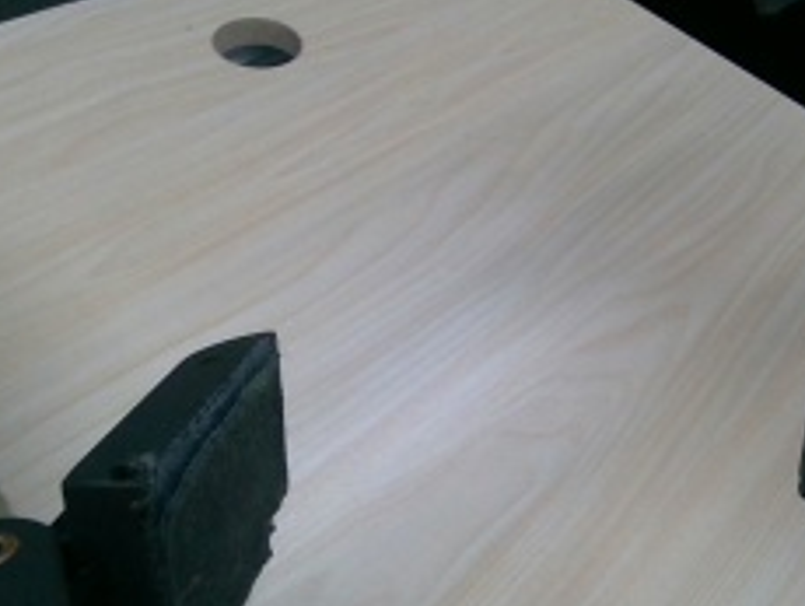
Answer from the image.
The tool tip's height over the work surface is 0.174 metres.
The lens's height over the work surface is 0.266 metres.
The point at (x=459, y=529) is 0.000 metres above the work surface.
